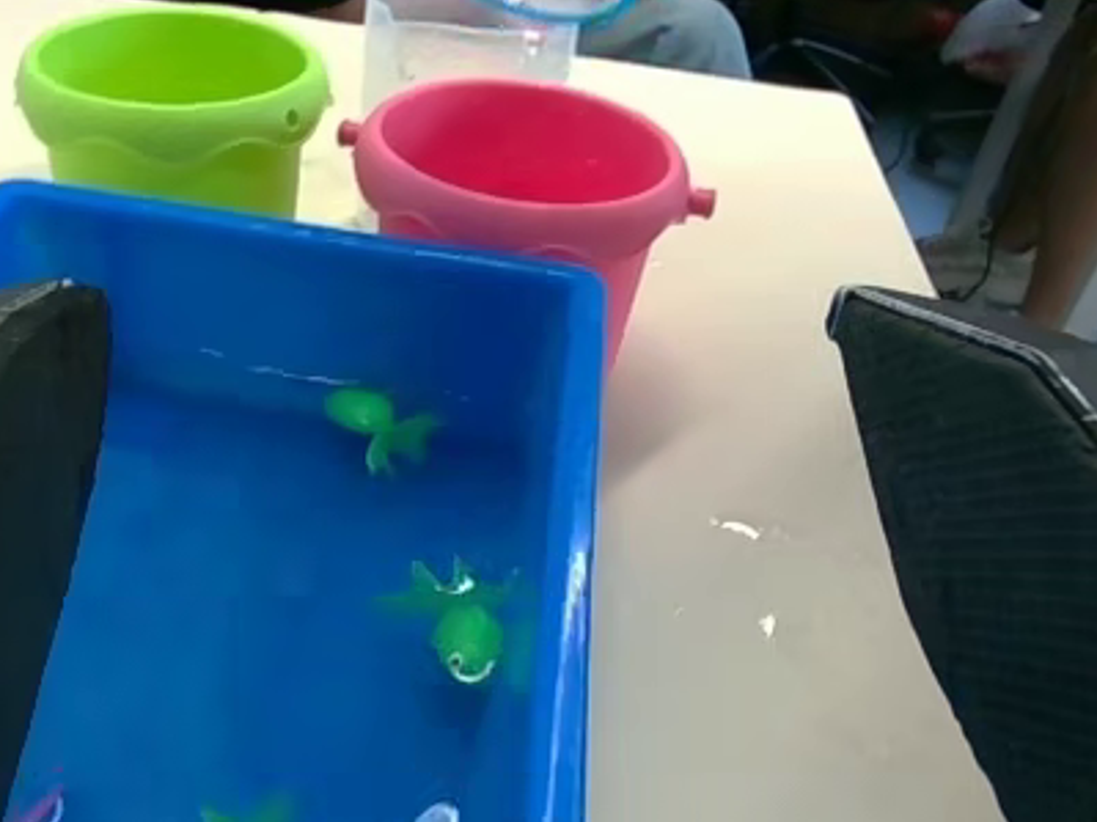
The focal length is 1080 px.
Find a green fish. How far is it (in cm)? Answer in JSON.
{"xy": [364, 411], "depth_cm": 32.9}
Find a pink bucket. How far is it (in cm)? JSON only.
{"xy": [485, 163], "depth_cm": 41.0}
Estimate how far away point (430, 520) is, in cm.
31.3
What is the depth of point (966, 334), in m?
0.079
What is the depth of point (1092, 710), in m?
0.066
